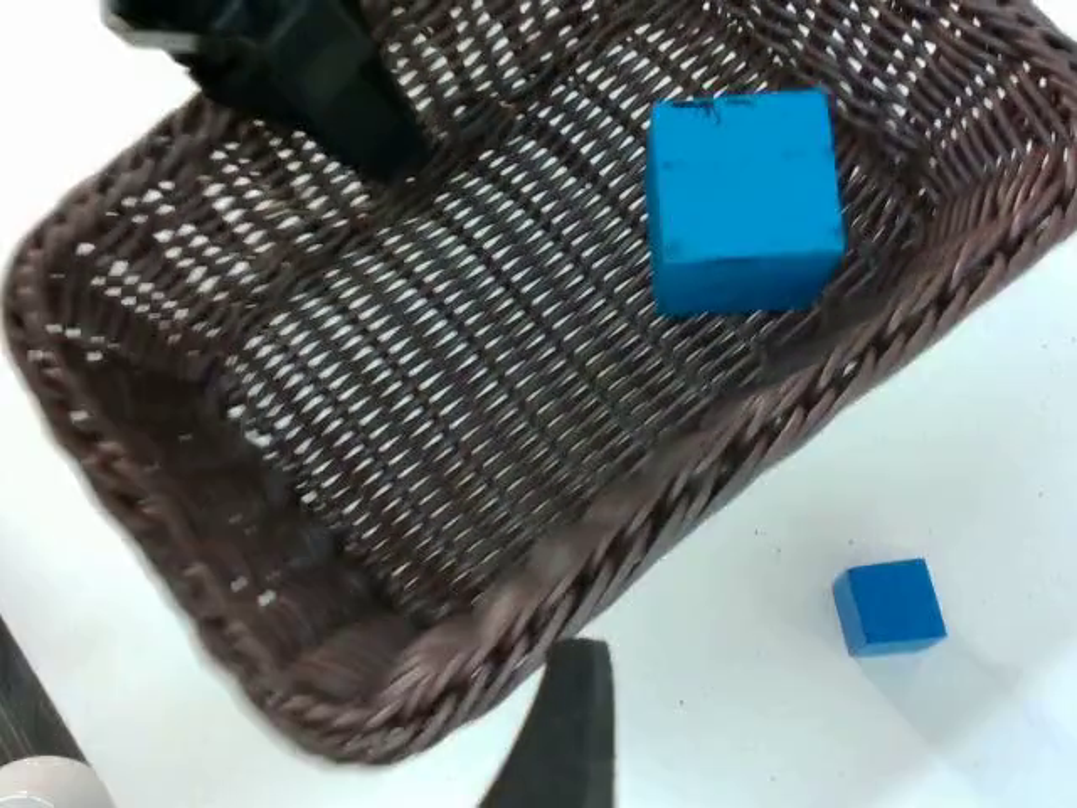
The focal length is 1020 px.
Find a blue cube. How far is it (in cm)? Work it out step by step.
Pixel: (887, 605)
Endpoints: (840, 618), (936, 599)
Size in pixels = √((936 − 840)² + (618 − 599)²) = 98 px
Real size ≈ 3.4 cm
Distance = focal length × real size ÷ size in pixels = 1020 × 3.4 ÷ 98 = 35.4 cm
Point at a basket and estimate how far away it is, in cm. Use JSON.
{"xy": [397, 425], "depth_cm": 41.7}
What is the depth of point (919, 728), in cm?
38.1
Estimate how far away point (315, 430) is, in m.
0.418
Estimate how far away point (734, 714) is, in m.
0.387
